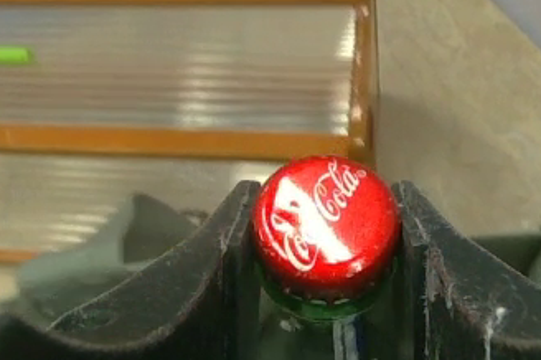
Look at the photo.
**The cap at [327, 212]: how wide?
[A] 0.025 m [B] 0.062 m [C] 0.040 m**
A

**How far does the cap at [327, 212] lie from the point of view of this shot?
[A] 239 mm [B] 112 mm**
B

